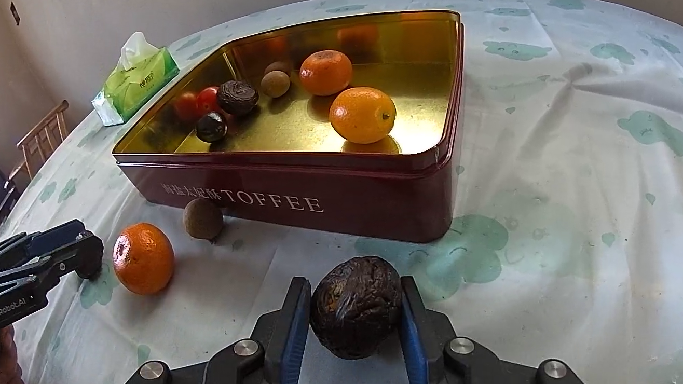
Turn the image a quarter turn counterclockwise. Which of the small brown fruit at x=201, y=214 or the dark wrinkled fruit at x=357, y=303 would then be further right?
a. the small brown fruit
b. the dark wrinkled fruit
b. the dark wrinkled fruit
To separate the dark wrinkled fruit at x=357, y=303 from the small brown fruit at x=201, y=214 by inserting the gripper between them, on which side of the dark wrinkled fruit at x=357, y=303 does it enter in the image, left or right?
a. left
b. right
a. left
